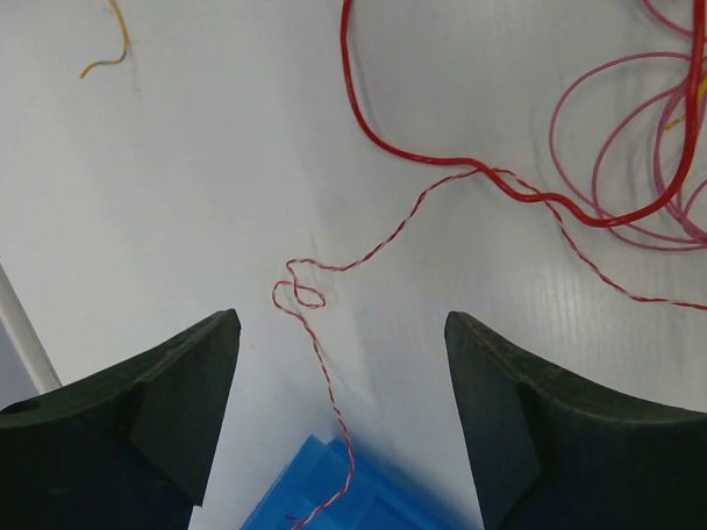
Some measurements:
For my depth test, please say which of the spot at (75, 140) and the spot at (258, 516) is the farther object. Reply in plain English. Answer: The spot at (75, 140).
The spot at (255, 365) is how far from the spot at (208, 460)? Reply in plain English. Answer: Just about 14.3cm.
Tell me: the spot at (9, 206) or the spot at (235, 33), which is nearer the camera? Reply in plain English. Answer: The spot at (235, 33), by the look of it.
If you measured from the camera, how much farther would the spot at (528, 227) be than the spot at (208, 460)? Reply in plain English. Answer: Around 5.3cm, I think.
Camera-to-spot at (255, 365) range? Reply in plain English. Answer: Roughly 26.4cm from the viewpoint.
